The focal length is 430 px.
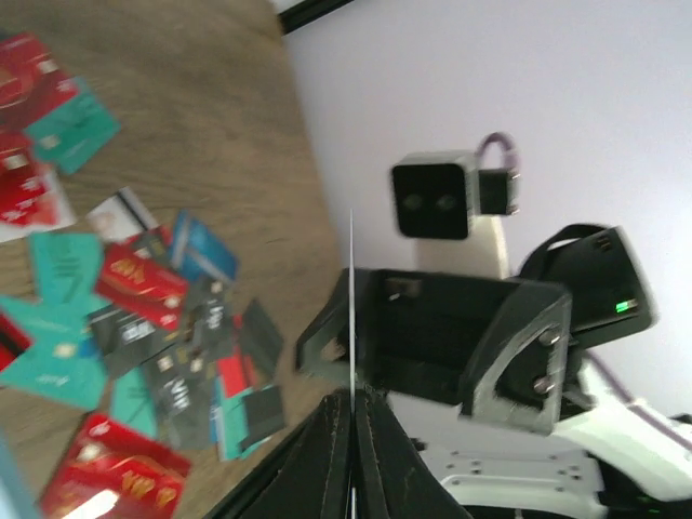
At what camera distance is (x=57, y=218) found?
1.089ft

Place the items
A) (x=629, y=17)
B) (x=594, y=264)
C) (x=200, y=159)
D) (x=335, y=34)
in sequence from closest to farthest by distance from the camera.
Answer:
1. (x=594, y=264)
2. (x=200, y=159)
3. (x=629, y=17)
4. (x=335, y=34)

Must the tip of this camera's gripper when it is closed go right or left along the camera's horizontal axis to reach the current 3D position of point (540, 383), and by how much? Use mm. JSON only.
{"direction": "right", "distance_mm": 82}

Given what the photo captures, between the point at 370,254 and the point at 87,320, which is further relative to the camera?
the point at 370,254

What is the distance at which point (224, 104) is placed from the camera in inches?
22.64

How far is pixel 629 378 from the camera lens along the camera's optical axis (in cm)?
71.3

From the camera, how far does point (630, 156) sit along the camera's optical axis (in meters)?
0.676

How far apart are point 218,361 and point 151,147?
0.237 meters

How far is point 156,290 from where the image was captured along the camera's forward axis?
1.303ft

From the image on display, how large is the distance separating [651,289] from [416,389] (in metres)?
0.650

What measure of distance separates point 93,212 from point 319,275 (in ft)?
1.337

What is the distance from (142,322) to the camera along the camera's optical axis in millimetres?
378

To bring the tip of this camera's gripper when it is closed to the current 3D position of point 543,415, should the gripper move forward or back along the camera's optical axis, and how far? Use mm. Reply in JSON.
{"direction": "forward", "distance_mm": 85}

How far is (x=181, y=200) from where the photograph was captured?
0.462 m

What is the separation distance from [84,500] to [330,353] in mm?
246

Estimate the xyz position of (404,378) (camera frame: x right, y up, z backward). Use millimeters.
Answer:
(30, -63, -230)

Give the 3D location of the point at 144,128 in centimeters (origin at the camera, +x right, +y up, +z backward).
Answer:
(-21.4, 14.0, -43.6)

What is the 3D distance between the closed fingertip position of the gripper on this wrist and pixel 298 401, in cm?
51.5

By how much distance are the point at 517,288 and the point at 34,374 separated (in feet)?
1.048

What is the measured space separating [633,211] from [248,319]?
0.628 meters

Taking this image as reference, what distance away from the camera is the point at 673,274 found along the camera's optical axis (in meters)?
0.673

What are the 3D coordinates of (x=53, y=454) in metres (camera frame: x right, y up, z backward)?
(-0.209, -0.134, -0.294)

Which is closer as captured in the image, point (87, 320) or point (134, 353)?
point (87, 320)

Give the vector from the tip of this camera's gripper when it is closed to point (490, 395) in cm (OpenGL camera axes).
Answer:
(4.8, -1.1, -5.2)

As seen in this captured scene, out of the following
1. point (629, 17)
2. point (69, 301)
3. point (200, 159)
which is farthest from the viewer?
point (629, 17)

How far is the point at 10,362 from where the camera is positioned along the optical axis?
280mm

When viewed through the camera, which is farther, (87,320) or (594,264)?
(87,320)
